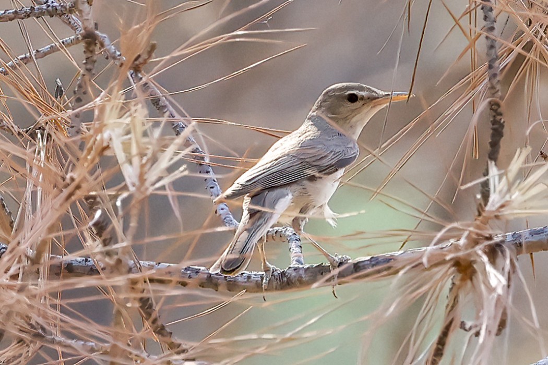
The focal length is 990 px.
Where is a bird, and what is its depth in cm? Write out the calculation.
Location: (301, 169)
Opposite edges: (212, 273), (372, 87)
Span in pixels = √((372 − 212)² + (273 − 87)²) = 245 px
Actual span ≈ 11.8 cm
Distance = focal length × actual span ÷ span in pixels = 990 × 11.8 ÷ 245 = 47.7 cm
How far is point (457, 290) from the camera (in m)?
0.307
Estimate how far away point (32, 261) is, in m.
0.317
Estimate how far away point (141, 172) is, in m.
0.293
